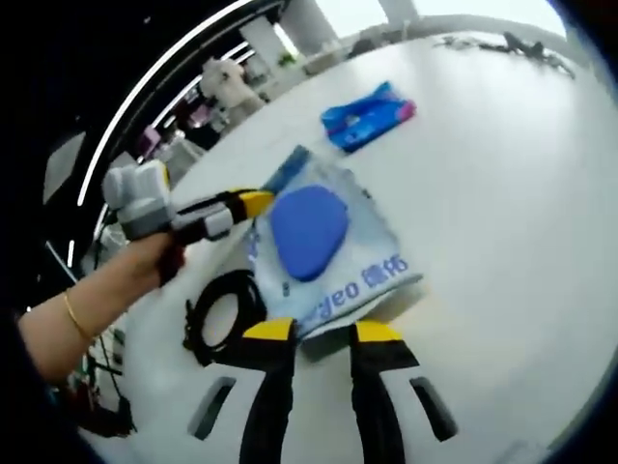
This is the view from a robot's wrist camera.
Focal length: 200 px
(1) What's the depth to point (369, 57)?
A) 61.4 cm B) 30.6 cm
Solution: A)
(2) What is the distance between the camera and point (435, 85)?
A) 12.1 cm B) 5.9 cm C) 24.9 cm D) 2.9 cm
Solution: C)
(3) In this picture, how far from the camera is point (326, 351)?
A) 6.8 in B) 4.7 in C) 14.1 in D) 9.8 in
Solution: B)
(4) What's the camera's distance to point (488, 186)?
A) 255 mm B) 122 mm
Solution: B)
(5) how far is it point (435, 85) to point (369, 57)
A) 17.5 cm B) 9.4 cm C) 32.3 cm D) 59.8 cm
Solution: D)
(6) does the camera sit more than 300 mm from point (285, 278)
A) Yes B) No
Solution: B)
